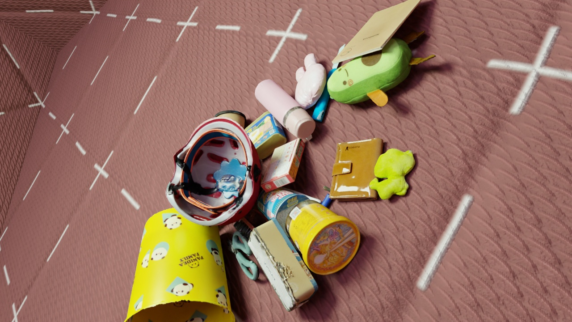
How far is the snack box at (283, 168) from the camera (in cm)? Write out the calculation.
Opposite edges: (301, 138), (265, 191)
Real size parallel to the image plane ≈ 14.7 cm
Size in the image = √((301 − 265)² + (191 − 138)²) = 64 px
Focal length ≈ 410 px
Distance = focal length × real size / size in the image = 410 × 14.7 / 64 = 94.2 cm
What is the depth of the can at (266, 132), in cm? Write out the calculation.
Opposite edges: (253, 144), (280, 124)
Real size parallel to the image plane ≈ 8.8 cm
Size in the image = √((280 − 253)² + (144 − 124)²) = 34 px
Distance = focal length × real size / size in the image = 410 × 8.8 / 34 = 106.1 cm
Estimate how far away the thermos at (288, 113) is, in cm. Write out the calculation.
Opposite edges: (258, 83), (311, 138)
Real size parallel to the image plane ≈ 18.8 cm
Size in the image = √((311 − 258)² + (138 − 83)²) = 76 px
Distance = focal length × real size / size in the image = 410 × 18.8 / 76 = 101.4 cm
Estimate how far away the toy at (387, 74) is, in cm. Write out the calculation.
Opposite edges: (326, 85), (423, 33)
Real size parallel to the image plane ≈ 23.9 cm
Size in the image = √((423 − 326)² + (85 − 33)²) = 110 px
Distance = focal length × real size / size in the image = 410 × 23.9 / 110 = 89.1 cm
